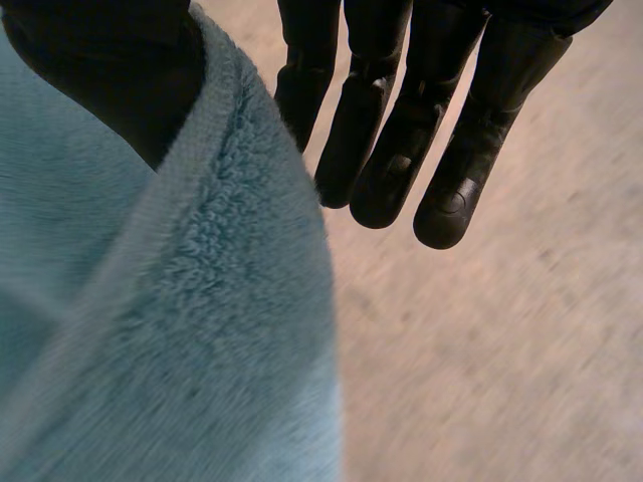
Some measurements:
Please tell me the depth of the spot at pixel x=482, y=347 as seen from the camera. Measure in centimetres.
approximately 59.1 centimetres

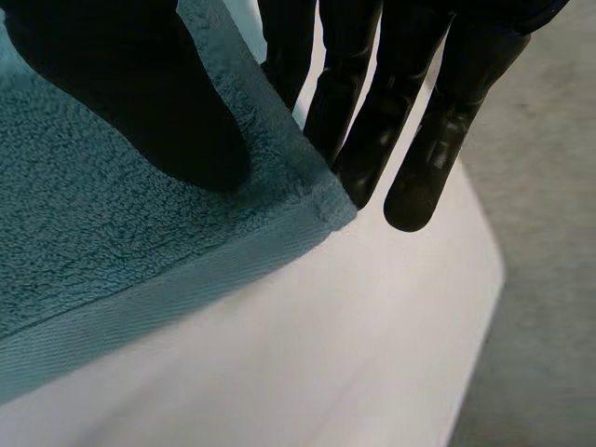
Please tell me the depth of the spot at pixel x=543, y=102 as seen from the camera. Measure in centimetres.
approximately 51.8 centimetres

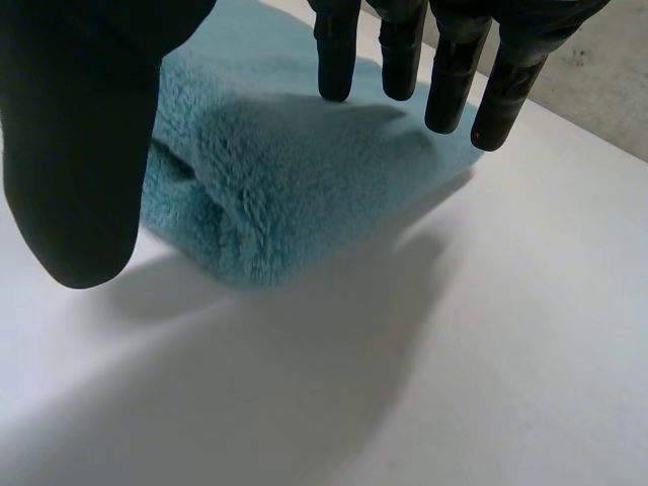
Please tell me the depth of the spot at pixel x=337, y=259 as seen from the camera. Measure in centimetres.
approximately 27.7 centimetres

